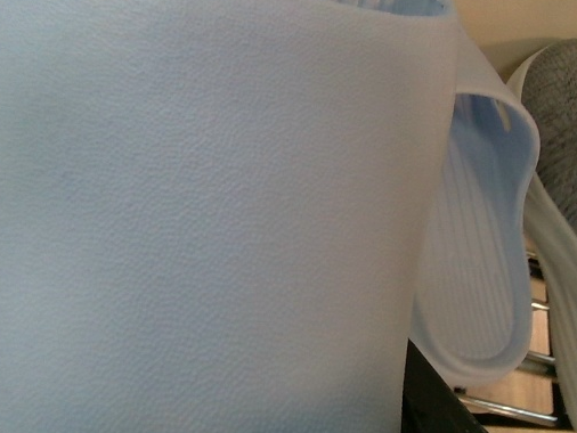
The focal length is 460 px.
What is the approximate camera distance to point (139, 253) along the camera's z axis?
2.34 inches

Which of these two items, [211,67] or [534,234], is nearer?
[211,67]

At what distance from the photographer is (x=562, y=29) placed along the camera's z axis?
29.3 cm

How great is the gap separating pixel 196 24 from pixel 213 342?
41 mm

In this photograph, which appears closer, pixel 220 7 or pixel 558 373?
pixel 220 7

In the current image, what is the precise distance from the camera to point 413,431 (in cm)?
6.2

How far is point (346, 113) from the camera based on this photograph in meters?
0.06

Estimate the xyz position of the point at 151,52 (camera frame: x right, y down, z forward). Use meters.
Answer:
(-0.018, -0.021, 0.059)

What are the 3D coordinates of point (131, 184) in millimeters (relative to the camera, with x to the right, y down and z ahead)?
(-20, -4, 60)

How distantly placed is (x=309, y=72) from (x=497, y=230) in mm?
211

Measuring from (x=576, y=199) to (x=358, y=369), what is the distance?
0.732ft

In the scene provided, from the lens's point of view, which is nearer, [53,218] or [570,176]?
[53,218]

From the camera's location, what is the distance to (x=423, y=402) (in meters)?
0.06

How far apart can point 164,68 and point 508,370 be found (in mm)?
207

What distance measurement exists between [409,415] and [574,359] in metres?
0.21

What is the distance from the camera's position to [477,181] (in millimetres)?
251

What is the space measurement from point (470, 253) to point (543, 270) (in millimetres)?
58

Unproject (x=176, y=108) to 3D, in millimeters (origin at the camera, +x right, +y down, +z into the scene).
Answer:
(-14, -14, 60)

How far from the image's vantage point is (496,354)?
0.21m

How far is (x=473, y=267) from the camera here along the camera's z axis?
0.23 m

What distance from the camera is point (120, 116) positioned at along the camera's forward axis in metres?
0.06
